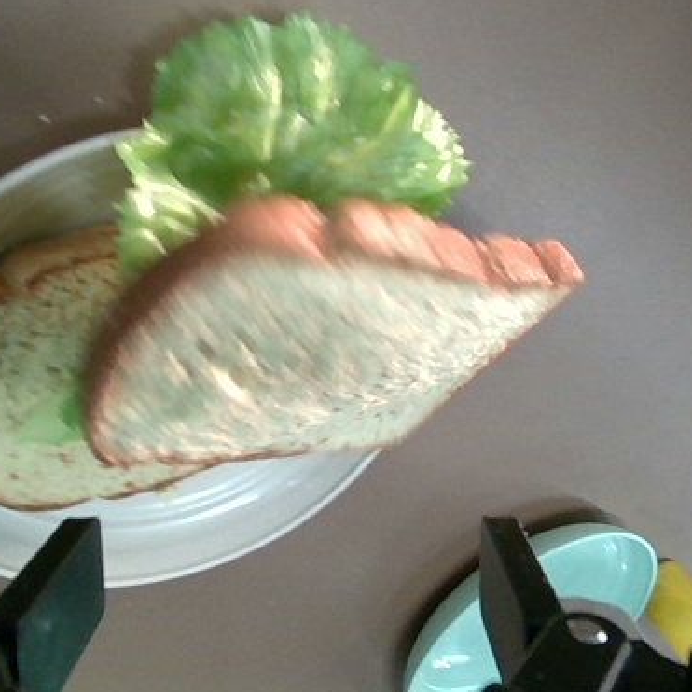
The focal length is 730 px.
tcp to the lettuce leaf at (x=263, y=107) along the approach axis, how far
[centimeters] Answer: 5.8 cm along the approach axis.
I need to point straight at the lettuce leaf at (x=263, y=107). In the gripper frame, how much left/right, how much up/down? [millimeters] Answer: Move 12 mm left and 104 mm up.
